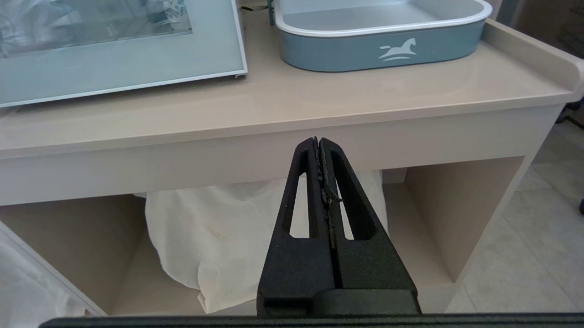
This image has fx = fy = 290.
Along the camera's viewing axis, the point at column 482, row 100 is 357 millimetres out.
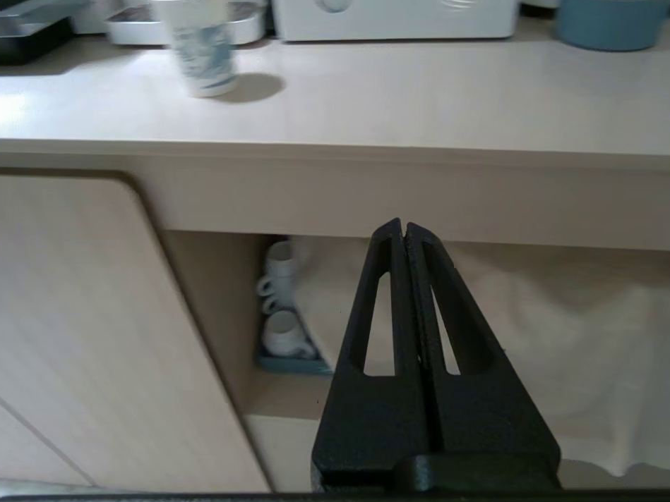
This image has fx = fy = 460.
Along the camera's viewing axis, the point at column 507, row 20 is 516 millimetres out.
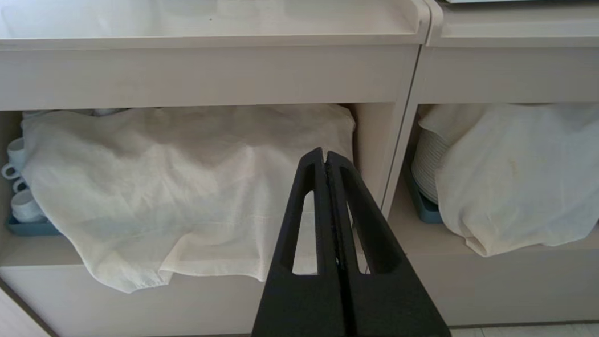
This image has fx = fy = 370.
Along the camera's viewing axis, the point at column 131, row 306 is 893 millimetres out.
